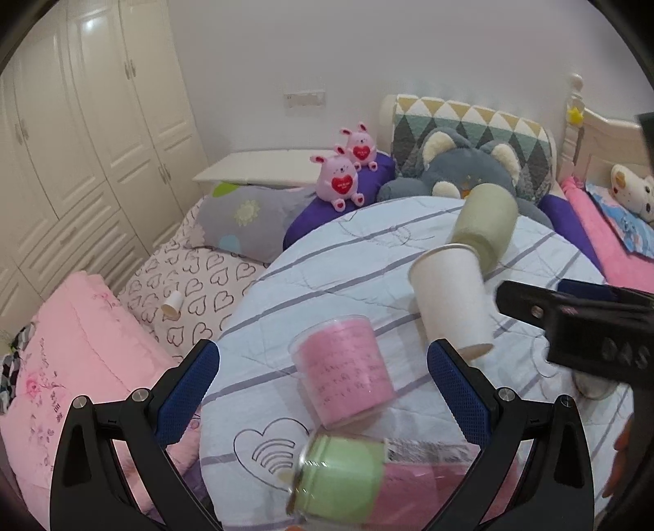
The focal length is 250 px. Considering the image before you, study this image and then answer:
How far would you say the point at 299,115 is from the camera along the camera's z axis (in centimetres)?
118.1

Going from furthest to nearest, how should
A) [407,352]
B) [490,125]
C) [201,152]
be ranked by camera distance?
[201,152], [490,125], [407,352]

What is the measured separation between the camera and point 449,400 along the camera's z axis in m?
0.08

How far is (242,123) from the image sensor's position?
135.8 centimetres

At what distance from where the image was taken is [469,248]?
19.3cm

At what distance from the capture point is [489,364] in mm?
181

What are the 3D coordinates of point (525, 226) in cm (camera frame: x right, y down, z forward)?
(32.9, -6.9, 30.3)

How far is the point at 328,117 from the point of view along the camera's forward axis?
3.696 ft

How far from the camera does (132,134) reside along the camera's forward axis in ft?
3.56

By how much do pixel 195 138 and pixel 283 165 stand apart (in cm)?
94.6

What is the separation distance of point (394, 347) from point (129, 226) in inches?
68.12

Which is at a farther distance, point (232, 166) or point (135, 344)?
point (232, 166)

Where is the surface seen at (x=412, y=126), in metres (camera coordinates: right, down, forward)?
(0.344, -0.541, 0.800)

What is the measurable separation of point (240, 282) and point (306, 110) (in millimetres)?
944

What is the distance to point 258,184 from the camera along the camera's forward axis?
44.45 inches

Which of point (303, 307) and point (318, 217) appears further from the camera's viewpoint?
point (318, 217)

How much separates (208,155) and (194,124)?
0.931 ft

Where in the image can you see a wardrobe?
(82,123)
